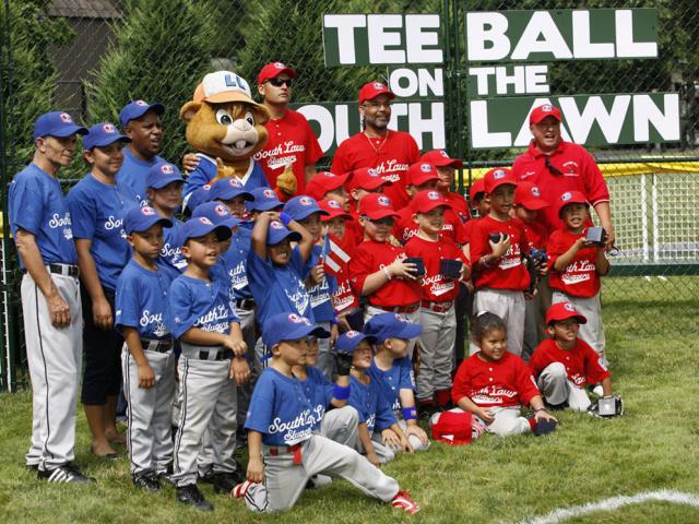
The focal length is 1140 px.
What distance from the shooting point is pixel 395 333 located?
6465 millimetres

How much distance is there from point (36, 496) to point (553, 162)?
13.5 ft

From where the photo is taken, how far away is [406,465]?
613 cm

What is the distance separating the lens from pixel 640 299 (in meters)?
11.9

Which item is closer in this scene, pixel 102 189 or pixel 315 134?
pixel 102 189

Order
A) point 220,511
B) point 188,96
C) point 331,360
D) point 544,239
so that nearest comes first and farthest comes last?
1. point 220,511
2. point 331,360
3. point 544,239
4. point 188,96

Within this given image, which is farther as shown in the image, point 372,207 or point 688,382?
point 688,382

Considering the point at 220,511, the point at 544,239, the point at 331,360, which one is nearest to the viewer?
the point at 220,511

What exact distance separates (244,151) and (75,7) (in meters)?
14.0

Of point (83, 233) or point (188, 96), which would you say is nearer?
point (83, 233)

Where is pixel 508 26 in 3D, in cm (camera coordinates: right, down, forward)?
(119, -177, 859)

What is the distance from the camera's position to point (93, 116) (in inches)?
532

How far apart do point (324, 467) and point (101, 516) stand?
106 centimetres

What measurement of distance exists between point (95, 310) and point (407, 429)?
1.89 meters

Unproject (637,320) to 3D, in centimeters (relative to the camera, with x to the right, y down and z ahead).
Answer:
(268, 54, 1065)

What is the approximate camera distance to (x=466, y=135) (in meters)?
9.43

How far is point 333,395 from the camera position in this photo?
584cm

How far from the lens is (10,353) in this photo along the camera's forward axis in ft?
26.9

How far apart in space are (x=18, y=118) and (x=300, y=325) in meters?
6.91

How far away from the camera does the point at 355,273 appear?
22.6 ft

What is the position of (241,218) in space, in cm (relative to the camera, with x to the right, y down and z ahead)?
(-58, -23, 616)

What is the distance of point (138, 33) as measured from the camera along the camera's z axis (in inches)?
498

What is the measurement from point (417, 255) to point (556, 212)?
1.16 m
